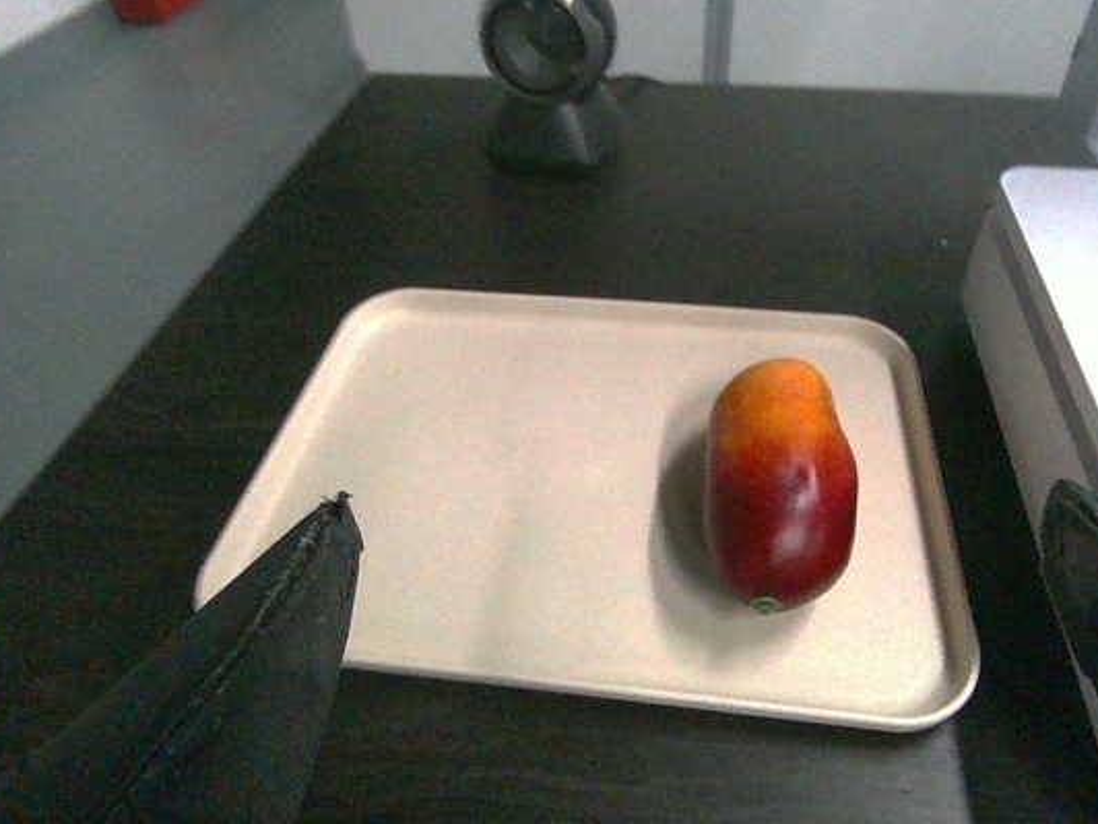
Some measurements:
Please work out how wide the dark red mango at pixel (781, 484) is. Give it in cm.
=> About 5.8 cm across.
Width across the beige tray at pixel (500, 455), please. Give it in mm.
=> Just about 305 mm.
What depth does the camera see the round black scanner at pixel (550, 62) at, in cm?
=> The camera is 54.8 cm from the round black scanner at pixel (550, 62).
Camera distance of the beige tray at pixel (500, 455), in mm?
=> It's 392 mm away.
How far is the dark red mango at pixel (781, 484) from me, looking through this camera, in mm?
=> I'd say 306 mm.
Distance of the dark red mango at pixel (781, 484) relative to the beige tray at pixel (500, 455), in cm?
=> Roughly 14.5 cm in a straight line.
